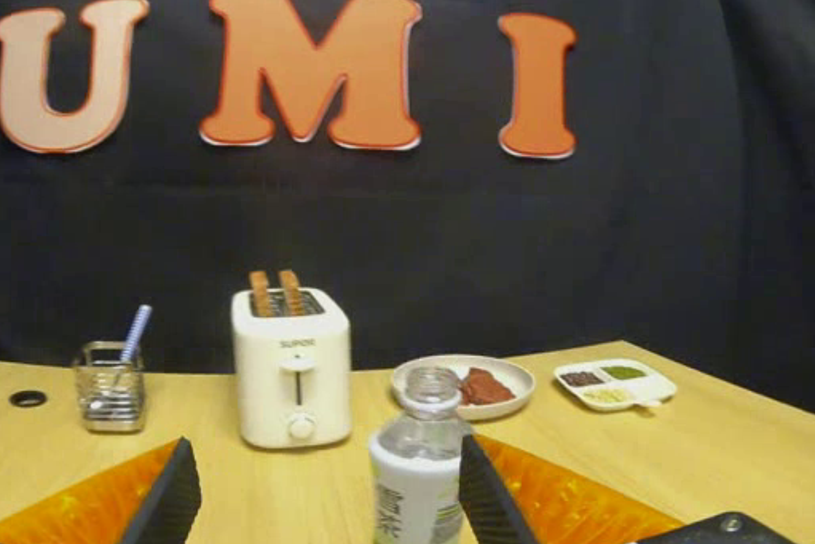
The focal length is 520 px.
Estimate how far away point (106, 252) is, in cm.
79.9
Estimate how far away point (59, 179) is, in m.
0.784
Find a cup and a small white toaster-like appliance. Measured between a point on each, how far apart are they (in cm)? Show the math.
Cup: at (107, 372), depth: about 53.7 cm
Small white toaster-like appliance: at (292, 348), depth: about 48.8 cm
Offset across the image: about 22.4 cm
Depth offset = 53.7 - 48.8 = 4.9 cm
Straight-line distance = sqrt(offset across the image^2 + depth offset^2) = sqrt(22.4^2 + 4.9^2) = 22.9 cm
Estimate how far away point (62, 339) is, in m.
0.803
